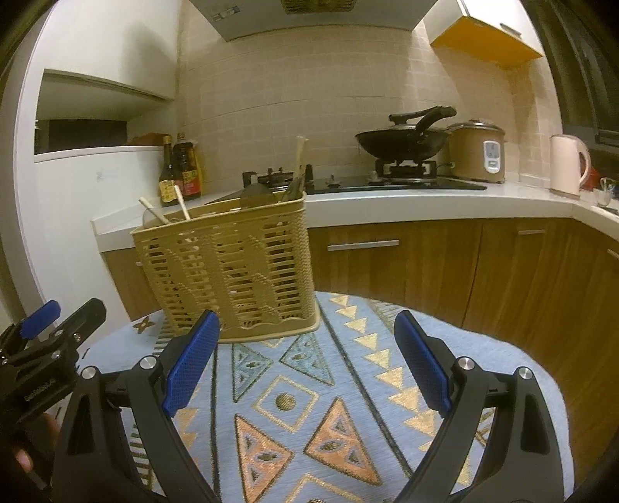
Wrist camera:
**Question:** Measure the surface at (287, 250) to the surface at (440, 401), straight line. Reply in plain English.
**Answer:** approx 18.2 centimetres

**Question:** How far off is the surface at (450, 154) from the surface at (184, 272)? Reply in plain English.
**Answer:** That's roughly 103.9 centimetres.

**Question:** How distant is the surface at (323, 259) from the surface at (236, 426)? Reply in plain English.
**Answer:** roughly 36.5 centimetres

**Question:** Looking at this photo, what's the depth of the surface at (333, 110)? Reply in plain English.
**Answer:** It's 88.1 centimetres away.

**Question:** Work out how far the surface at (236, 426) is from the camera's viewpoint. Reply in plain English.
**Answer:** Roughly 15.2 centimetres.

